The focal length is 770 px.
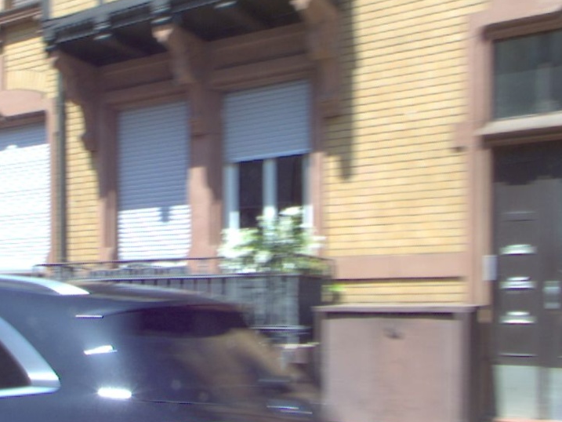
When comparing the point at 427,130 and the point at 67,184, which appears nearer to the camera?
the point at 427,130

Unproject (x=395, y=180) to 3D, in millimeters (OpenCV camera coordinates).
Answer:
(1134, -278, 8337)

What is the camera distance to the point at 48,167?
10547mm

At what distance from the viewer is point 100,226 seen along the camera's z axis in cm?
985

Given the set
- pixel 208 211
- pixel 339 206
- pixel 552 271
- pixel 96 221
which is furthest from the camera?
pixel 96 221

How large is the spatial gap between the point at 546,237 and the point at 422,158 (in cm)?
138

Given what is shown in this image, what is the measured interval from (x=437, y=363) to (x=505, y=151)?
2.21 m

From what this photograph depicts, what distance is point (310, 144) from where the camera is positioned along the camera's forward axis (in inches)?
354

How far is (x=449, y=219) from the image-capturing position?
8064mm

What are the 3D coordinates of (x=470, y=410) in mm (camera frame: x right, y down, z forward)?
(1666, 1728, 7106)

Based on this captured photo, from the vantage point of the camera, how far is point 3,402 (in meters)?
2.37

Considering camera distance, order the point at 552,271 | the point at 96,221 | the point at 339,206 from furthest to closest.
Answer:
the point at 96,221
the point at 339,206
the point at 552,271

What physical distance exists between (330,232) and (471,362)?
212cm

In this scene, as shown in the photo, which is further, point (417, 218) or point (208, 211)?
point (208, 211)

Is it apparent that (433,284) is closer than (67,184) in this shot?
Yes

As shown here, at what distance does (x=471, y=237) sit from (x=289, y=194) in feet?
21.7

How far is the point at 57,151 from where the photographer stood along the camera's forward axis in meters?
10.3

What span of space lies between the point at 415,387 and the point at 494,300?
4.40ft

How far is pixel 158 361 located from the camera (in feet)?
8.11

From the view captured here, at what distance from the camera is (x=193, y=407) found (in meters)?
2.55

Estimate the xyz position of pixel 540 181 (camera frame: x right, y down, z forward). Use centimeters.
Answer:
(240, -23, 794)

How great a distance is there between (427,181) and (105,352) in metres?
6.17

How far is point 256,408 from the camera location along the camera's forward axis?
2.57m
